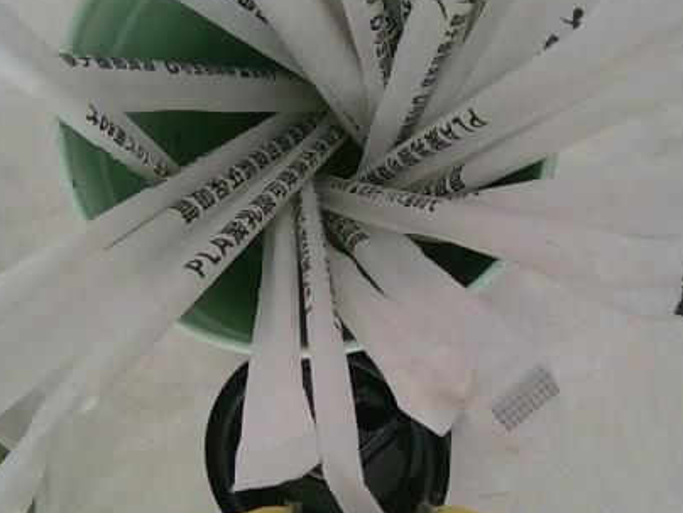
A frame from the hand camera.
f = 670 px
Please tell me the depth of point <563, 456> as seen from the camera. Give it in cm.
Approx. 27.9 cm
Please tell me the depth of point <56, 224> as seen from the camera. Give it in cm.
Approx. 30.9 cm
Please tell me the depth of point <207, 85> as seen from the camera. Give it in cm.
Approx. 17.2 cm
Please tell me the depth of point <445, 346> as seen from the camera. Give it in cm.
Approx. 10.6 cm
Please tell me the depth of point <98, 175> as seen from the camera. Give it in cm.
Approx. 14.8 cm
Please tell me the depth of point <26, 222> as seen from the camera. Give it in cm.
Approx. 31.2 cm
